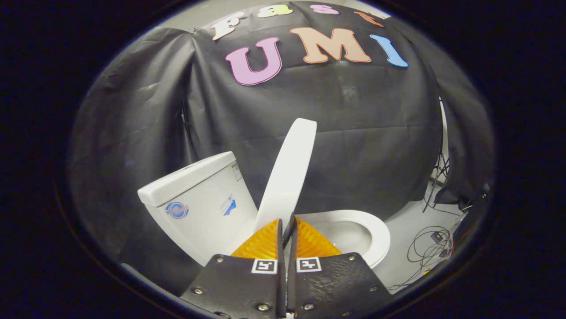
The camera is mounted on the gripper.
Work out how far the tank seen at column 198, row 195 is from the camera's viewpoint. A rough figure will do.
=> The tank seen at column 198, row 195 sits about 285 mm away.
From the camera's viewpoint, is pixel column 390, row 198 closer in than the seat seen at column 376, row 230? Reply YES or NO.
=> NO
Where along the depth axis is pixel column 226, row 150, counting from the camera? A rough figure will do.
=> Looks like 763 mm.
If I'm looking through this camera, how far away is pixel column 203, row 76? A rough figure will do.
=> 610 mm or so.
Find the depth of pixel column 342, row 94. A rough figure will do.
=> 561 mm from the camera.
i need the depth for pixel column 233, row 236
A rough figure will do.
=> 364 mm, roughly.
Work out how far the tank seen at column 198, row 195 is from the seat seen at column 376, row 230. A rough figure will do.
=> Close to 485 mm.
